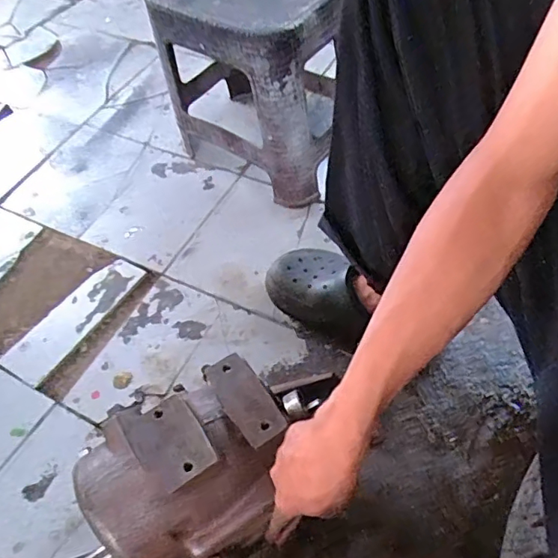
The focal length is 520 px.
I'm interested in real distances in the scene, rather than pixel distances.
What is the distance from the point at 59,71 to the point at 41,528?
101.0cm

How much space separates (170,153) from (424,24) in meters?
0.72

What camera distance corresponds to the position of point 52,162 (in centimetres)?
109.6

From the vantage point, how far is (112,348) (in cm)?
82.6

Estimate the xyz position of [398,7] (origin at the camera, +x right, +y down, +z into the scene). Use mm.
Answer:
(97, -217, 419)

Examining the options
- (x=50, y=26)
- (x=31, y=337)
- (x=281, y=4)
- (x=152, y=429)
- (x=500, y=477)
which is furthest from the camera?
(x=50, y=26)

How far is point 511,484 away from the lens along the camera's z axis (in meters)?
0.61

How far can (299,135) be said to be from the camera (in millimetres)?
852

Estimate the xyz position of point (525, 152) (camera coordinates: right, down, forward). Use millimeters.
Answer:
(159, -82, 328)

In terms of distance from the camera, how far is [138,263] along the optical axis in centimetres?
91.8

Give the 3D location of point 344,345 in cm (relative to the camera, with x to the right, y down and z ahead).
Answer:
(9.8, 10.0, 76.8)

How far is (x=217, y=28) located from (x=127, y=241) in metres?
0.39

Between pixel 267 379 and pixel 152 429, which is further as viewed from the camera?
pixel 267 379

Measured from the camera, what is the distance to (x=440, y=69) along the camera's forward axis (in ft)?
1.41

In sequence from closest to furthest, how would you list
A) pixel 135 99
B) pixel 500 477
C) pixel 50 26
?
pixel 500 477 < pixel 135 99 < pixel 50 26

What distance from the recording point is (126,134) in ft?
3.65

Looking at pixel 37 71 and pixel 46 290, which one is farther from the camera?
pixel 37 71

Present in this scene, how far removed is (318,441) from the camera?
419 mm

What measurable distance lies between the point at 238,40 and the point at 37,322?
0.54 meters

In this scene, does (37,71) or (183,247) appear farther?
(37,71)

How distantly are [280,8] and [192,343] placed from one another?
49.3 cm

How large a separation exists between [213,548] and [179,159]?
2.447ft

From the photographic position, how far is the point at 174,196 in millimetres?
984
